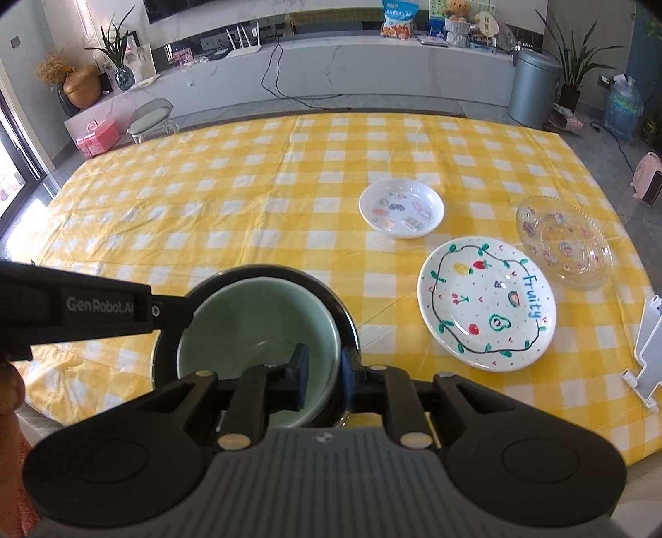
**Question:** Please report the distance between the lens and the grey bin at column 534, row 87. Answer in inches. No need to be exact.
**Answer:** Roughly 39 in

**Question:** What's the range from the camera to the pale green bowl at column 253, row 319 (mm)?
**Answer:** Roughly 169 mm

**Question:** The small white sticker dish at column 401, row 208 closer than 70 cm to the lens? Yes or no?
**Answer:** Yes

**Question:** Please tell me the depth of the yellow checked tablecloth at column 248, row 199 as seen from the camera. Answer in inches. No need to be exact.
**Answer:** Roughly 15 in

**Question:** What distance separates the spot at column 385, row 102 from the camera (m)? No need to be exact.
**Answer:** Roughly 1.32 m

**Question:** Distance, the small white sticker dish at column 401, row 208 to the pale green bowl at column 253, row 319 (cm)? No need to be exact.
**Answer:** Roughly 23 cm

